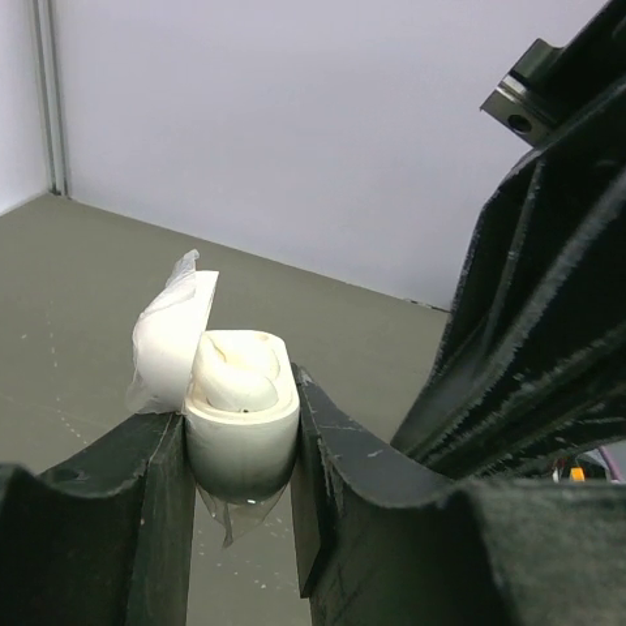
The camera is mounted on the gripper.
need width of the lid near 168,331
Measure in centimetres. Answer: 1.4 cm
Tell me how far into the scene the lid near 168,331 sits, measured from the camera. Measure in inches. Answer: 4.0 in
